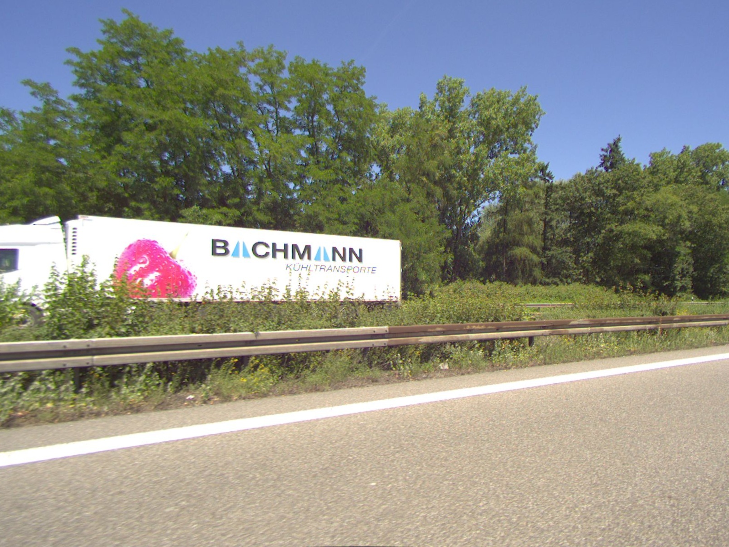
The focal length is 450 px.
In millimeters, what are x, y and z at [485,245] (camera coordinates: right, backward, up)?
(16718, -62065, 3725)

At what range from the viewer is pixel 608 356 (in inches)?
351

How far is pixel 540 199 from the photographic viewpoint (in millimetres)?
59706

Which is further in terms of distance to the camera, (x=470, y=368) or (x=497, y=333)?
(x=497, y=333)

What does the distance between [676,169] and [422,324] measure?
86.9 metres

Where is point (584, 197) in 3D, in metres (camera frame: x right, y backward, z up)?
(27.09, -55.38, 8.97)

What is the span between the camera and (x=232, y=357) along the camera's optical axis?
595cm

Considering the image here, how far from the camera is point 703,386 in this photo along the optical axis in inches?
256

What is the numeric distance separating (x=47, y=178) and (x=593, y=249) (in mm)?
59126

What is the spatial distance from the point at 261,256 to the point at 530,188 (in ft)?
154

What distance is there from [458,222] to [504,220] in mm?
7030

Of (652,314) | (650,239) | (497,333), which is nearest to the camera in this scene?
(497,333)

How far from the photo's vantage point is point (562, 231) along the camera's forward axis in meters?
58.3

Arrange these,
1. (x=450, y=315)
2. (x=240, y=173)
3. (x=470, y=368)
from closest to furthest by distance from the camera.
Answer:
(x=470, y=368) < (x=450, y=315) < (x=240, y=173)

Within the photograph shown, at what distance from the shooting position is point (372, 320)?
773 centimetres

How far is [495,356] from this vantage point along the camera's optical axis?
8201 mm

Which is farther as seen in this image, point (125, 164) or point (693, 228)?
point (693, 228)

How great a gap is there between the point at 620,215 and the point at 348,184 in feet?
121

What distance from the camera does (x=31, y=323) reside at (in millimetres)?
6008

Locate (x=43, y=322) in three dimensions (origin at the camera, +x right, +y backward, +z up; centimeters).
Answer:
(-400, -558, -59)

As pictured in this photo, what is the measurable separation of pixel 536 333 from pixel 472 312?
1898 millimetres

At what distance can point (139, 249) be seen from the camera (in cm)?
1638
